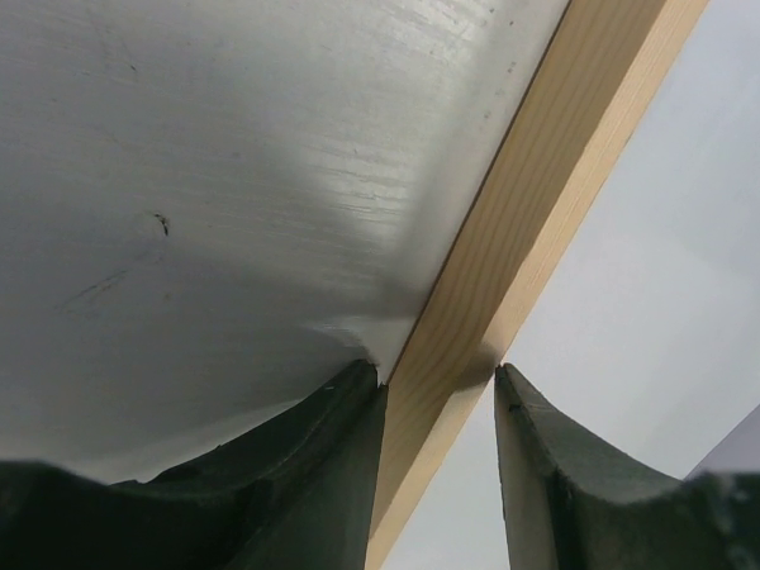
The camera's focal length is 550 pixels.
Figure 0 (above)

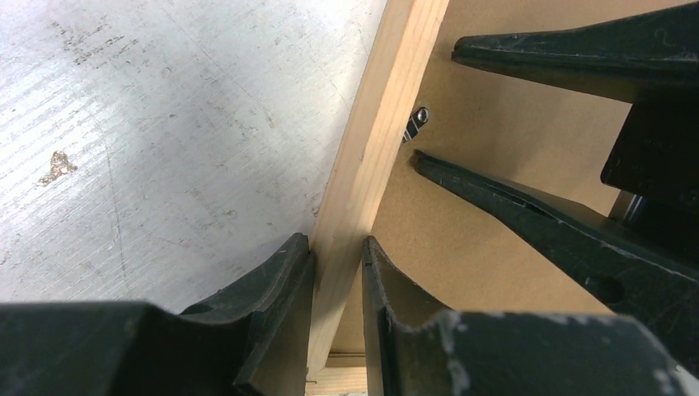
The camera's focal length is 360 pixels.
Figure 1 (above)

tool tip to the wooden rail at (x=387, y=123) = 0.053 meters
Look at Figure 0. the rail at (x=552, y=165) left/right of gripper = right
